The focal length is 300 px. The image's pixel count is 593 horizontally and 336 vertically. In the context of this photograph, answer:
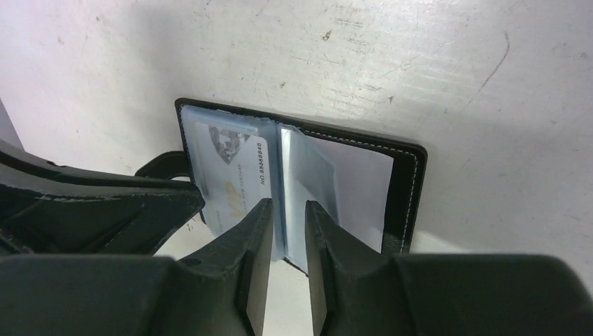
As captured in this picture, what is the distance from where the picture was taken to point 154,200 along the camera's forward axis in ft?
0.576

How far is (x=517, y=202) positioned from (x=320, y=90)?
0.306 ft

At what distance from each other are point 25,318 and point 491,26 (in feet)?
0.426

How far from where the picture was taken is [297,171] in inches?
6.58

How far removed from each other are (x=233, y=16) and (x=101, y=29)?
128 mm

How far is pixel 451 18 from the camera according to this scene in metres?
0.103

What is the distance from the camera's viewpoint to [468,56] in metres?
0.106

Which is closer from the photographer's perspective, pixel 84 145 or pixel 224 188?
pixel 224 188

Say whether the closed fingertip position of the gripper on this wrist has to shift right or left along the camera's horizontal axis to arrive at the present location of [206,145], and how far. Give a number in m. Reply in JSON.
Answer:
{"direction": "left", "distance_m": 0.052}

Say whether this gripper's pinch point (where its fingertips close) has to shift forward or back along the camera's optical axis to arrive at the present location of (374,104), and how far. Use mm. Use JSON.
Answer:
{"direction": "back", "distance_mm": 18}

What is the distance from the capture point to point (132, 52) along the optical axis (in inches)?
8.19

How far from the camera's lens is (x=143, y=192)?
17.2 centimetres

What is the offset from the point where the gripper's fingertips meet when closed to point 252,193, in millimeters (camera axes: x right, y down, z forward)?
(-22, -2, 36)

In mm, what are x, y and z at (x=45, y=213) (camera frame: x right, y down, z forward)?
(-116, 22, 140)

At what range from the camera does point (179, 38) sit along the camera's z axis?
0.584 ft

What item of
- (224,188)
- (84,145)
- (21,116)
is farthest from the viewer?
(21,116)

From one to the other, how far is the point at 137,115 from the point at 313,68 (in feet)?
0.547

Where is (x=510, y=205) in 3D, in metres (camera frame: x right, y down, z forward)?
(0.085, 0.015, 0.119)

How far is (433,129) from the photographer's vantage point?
122 mm

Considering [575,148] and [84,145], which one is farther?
[84,145]

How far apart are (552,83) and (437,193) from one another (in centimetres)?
5.7

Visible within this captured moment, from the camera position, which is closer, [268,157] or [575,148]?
[575,148]

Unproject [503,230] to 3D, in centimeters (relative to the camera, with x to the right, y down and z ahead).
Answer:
(8.7, 2.6, 12.4)

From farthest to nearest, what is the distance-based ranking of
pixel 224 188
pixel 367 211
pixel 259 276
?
1. pixel 224 188
2. pixel 367 211
3. pixel 259 276

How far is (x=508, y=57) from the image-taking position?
0.099 meters

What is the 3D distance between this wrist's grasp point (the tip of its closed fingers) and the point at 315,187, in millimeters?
22

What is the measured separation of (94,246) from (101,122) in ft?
0.531
